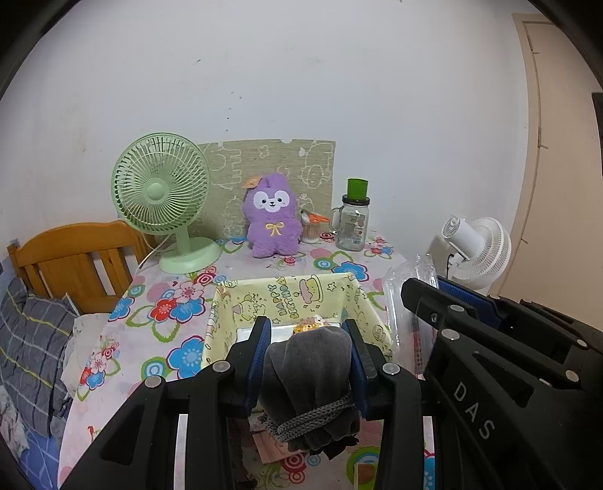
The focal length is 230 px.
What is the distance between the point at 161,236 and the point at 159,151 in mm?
348

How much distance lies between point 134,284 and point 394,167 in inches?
32.14

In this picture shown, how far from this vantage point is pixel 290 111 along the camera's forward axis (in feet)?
1.736

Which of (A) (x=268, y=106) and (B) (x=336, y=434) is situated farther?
(A) (x=268, y=106)

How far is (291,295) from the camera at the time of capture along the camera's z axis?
330 mm

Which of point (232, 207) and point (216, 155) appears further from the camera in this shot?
point (232, 207)

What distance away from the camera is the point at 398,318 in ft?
0.464

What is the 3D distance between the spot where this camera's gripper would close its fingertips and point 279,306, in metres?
0.208

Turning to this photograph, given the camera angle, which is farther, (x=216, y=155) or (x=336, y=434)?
(x=216, y=155)

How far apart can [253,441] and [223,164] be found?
0.622 meters

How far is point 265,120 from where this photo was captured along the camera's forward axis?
0.531 metres

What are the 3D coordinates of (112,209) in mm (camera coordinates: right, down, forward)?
(-601, -170, 529)

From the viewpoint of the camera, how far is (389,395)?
6.6 centimetres

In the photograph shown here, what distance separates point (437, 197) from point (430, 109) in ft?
1.092

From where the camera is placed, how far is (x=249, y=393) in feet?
0.227

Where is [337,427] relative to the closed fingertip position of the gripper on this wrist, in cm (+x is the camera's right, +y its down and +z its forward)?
(1.5, 3.5, -5.0)

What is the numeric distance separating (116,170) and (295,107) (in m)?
0.469

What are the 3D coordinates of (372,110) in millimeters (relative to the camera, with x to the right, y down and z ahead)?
(203, -456, 560)

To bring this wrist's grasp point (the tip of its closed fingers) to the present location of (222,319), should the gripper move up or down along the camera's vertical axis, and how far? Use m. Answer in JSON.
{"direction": "down", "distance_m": 0.037}

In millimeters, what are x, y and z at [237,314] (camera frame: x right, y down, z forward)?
(-98, 75, 330)

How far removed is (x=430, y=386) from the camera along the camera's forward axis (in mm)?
66

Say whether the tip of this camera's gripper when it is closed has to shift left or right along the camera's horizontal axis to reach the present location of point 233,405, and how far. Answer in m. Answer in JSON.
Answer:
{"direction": "left", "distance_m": 0.023}

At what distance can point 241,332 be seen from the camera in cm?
34.1

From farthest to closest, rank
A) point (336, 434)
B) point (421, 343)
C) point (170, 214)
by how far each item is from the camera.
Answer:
1. point (170, 214)
2. point (421, 343)
3. point (336, 434)

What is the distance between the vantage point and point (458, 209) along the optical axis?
2.598ft

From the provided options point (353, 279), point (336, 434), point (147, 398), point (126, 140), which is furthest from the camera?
point (126, 140)
